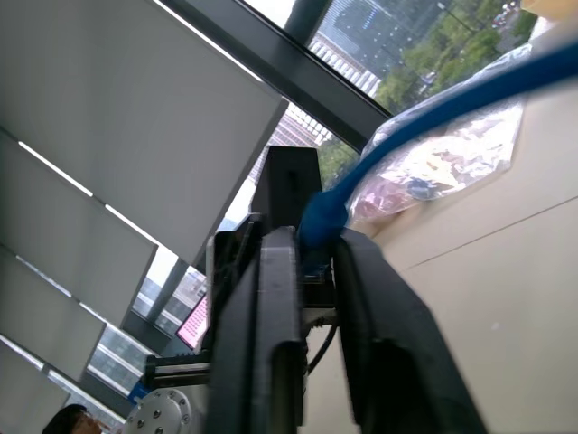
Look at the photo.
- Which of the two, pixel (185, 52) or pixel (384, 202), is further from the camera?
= pixel (185, 52)
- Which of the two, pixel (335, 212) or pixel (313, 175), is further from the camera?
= pixel (313, 175)
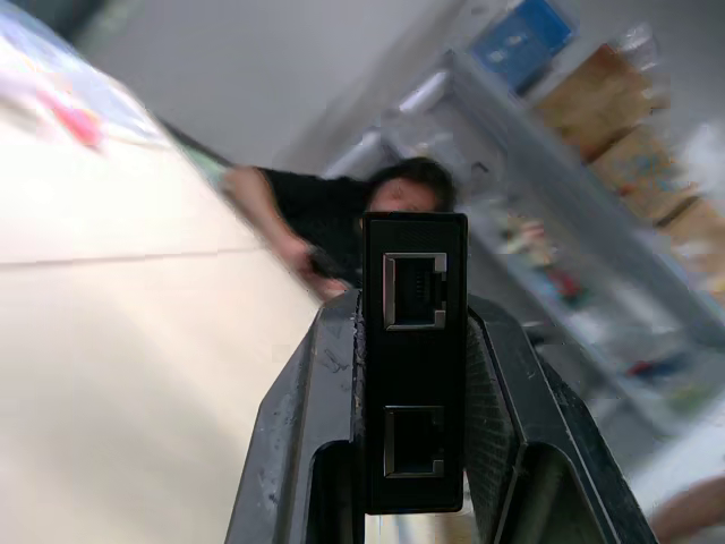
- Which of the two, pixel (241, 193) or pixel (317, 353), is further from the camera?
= pixel (241, 193)
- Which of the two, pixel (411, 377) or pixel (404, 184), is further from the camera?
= pixel (404, 184)
